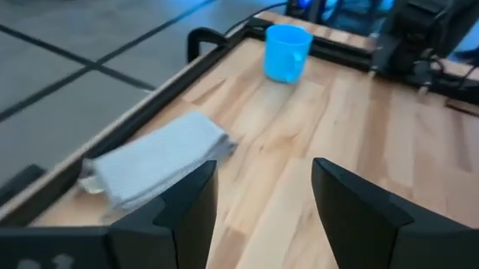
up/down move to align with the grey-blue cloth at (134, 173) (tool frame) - 12.4 cm down
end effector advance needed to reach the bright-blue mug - 44.4 cm
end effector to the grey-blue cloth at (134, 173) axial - 21.3 cm
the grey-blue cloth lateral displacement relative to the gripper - 14.2 cm left
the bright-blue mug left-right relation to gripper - right
